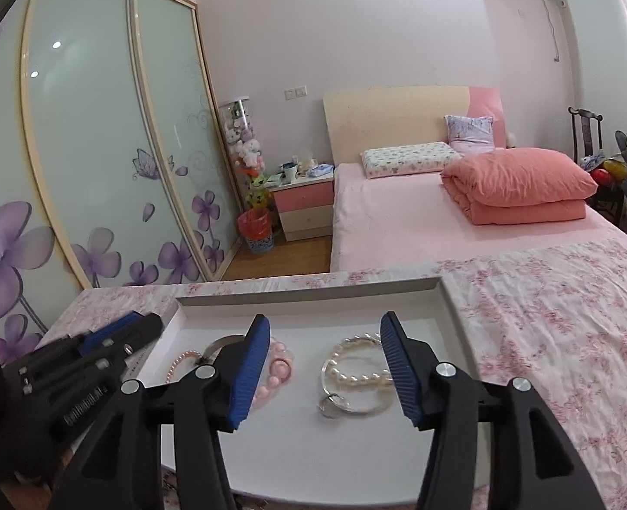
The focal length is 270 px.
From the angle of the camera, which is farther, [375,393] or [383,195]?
[383,195]

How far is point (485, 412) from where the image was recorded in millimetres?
61

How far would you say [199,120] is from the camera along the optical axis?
5.596 feet

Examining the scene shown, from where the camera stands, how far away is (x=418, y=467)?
13.2cm

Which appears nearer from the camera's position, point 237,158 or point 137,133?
point 137,133

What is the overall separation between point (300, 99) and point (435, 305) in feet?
6.717

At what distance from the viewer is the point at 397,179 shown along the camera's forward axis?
1502mm

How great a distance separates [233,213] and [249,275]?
0.668 meters

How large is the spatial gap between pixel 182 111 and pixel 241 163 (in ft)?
2.117

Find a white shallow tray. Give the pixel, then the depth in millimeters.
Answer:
(309, 295), 287 millimeters

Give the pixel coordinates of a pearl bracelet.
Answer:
[357, 378]

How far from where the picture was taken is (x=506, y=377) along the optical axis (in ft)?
0.548

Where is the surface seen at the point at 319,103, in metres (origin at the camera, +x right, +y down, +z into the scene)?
(0.036, -1.174, 1.850)

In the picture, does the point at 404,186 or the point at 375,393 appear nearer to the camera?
the point at 375,393

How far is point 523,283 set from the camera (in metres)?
0.250

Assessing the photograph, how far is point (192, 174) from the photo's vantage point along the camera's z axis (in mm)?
1613

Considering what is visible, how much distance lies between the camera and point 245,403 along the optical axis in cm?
8.0

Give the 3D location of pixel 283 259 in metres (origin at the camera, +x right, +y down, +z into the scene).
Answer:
(-0.214, 0.035, 1.880)

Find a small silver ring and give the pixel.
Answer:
(333,402)

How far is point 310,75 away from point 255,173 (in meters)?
0.900
